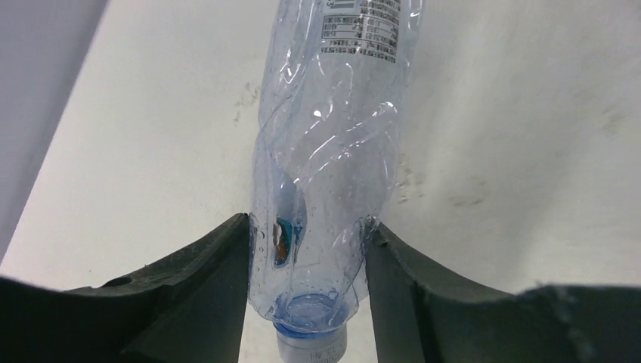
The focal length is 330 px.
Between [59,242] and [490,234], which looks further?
[59,242]

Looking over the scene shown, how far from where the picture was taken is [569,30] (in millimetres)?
200

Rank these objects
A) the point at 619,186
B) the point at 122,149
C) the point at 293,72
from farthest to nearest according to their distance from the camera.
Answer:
the point at 122,149, the point at 619,186, the point at 293,72

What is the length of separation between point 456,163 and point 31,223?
43.4 cm

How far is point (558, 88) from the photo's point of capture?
201mm

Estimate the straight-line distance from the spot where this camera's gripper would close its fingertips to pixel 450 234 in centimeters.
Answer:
11.6

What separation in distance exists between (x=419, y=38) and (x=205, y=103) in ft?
0.598

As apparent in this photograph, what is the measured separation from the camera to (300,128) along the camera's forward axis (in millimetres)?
120

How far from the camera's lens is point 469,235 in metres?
0.214

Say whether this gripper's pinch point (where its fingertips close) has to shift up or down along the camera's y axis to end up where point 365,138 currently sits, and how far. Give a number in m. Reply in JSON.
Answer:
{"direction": "up", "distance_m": 0.034}

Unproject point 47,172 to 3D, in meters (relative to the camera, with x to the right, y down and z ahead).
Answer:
(-0.294, -0.015, 0.350)

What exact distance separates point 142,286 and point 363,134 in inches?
3.28

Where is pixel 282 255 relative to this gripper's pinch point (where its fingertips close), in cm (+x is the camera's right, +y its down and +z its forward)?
(-0.9, 0.9, -2.5)

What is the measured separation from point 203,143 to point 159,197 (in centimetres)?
6.7

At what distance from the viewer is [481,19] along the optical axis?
21.7cm

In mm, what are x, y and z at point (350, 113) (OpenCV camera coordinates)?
(11, -26, 117)

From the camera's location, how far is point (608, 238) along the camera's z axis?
0.189 meters

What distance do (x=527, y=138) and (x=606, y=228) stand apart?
2.67 inches

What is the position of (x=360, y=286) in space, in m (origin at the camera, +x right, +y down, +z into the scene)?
(0.017, 0.041, 0.133)

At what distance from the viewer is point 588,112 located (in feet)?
0.641

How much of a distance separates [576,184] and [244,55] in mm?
258

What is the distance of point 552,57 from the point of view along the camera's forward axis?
203 mm

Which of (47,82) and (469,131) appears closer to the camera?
(469,131)

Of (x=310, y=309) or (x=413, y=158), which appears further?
(x=413, y=158)

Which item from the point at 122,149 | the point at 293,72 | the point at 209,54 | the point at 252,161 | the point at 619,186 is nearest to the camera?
the point at 293,72

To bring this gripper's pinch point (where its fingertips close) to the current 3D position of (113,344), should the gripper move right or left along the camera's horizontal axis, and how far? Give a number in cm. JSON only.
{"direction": "left", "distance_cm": 2.9}

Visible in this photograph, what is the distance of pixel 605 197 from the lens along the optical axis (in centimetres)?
19.0
